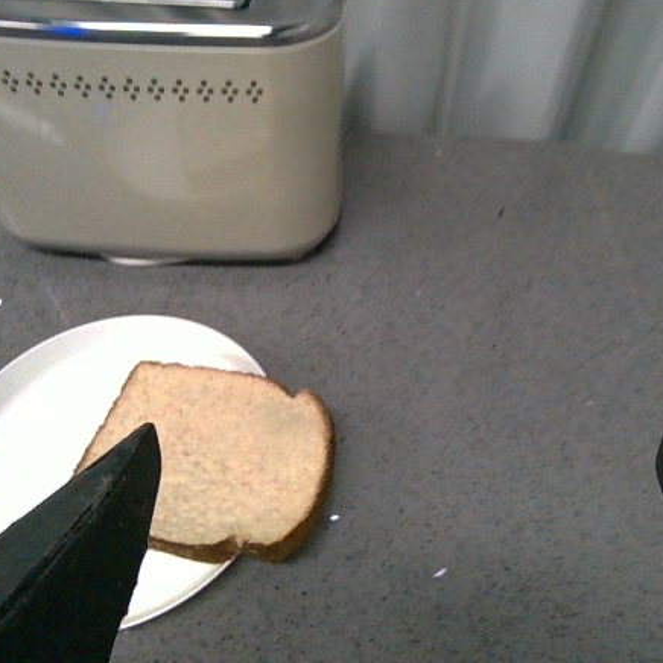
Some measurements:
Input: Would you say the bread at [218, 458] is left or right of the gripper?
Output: Left.
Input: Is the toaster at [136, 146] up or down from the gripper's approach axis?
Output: Down.
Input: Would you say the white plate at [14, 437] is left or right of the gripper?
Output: Left.
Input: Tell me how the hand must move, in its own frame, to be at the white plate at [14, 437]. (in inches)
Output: Left by 7.9 inches, down by 6.7 inches, forward by 7.4 inches.
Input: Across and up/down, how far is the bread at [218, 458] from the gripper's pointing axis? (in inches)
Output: Left by 3.0 inches, down by 6.3 inches.
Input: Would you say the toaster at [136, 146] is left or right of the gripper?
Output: Left.
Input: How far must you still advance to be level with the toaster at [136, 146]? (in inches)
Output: 11.1 inches.
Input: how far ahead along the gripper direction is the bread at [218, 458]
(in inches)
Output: 6.2 inches.
